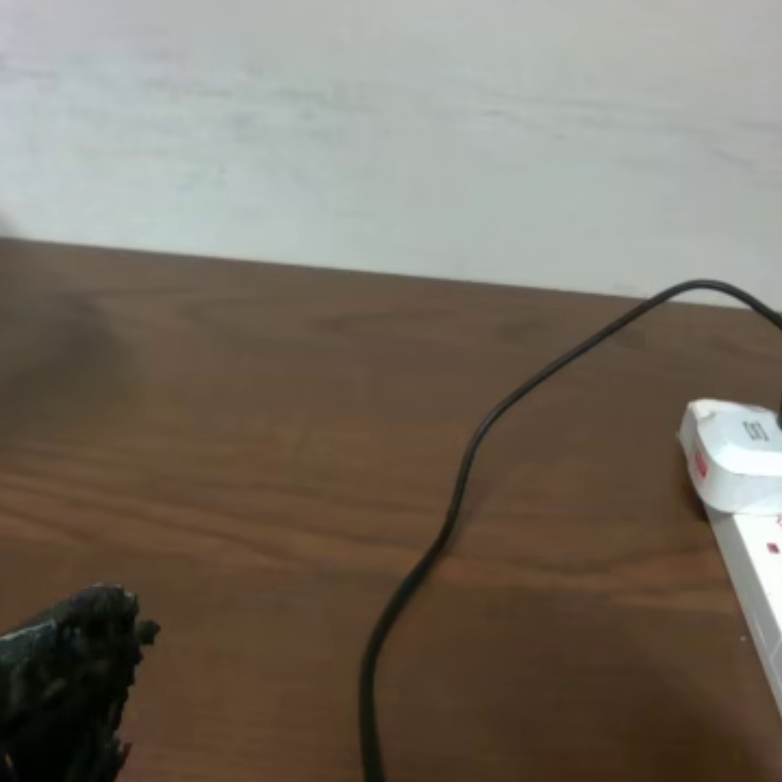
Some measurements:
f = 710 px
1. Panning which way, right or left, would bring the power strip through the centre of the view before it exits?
Right
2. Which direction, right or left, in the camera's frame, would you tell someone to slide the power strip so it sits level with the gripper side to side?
Left
